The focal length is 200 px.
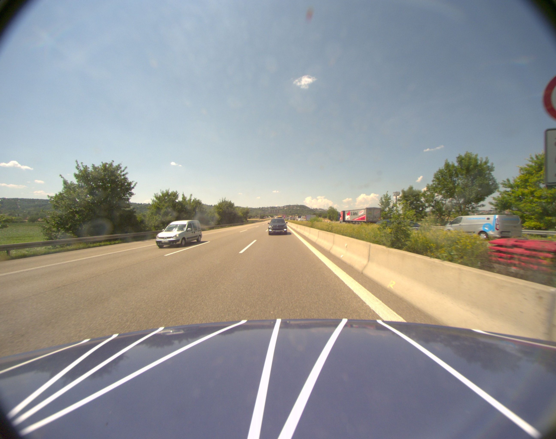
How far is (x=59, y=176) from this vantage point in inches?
668

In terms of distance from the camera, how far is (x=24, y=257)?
10343 mm

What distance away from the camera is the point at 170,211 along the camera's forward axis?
29825 millimetres

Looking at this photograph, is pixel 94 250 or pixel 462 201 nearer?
pixel 94 250

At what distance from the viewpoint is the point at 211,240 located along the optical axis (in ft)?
57.3

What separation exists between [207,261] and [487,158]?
115 feet

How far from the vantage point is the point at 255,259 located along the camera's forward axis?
851cm

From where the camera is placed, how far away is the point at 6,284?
5.92m

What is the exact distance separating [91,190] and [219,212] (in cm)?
3797

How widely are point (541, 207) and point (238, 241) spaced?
27.7 meters

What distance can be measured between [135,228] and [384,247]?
998 inches

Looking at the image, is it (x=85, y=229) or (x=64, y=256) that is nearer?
(x=64, y=256)

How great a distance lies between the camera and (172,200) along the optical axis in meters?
32.7

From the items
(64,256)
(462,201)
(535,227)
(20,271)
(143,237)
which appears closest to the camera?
(20,271)

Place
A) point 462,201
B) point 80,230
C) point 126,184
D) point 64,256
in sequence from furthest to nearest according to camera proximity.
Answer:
point 462,201
point 126,184
point 80,230
point 64,256

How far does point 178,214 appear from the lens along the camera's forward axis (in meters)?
30.8

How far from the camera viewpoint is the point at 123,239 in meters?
20.1

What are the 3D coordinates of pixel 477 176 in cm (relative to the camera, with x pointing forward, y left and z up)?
(2414, -2457, 561)

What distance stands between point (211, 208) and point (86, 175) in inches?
1320

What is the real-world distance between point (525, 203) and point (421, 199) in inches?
668

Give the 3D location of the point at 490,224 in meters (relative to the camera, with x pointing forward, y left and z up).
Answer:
(14.39, -15.59, -0.24)

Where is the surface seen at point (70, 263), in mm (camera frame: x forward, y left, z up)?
(8927, 9563, -1909)

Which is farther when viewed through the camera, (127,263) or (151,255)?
(151,255)
